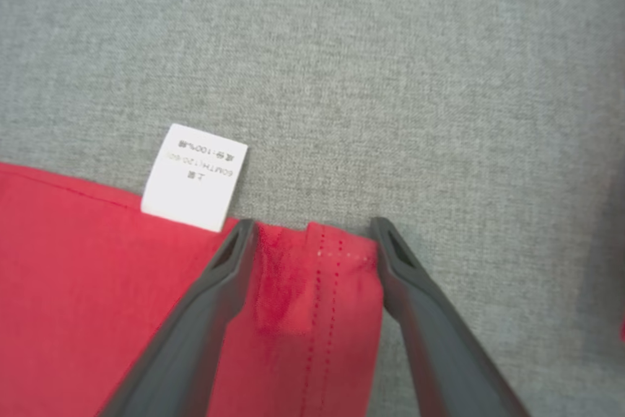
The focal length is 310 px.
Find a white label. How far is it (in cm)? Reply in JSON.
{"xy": [194, 173], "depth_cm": 10.0}
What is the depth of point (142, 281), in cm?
9.9
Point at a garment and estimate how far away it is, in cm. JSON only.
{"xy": [51, 273], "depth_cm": 10.2}
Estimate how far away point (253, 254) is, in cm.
9.4
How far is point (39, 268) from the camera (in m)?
0.10
